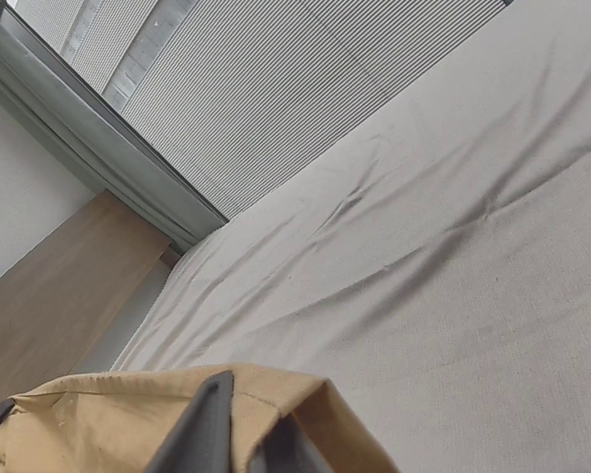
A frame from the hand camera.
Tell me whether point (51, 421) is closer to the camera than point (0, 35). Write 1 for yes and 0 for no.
1

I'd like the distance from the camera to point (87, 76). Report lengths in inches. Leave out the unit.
44.7

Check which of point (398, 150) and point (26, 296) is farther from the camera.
point (26, 296)

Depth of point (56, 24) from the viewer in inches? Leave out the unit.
39.5

